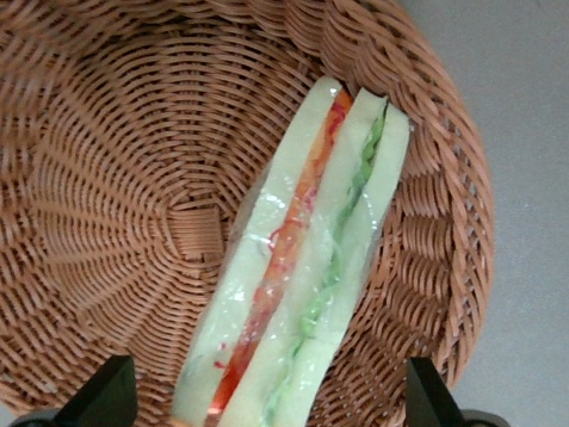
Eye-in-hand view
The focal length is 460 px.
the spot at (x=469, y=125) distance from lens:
18.2 centimetres
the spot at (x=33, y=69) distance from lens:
24.6 centimetres
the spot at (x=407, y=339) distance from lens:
22.9 centimetres
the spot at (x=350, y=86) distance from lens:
22.5 centimetres
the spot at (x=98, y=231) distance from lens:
27.4 centimetres
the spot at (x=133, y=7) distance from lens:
23.0 centimetres
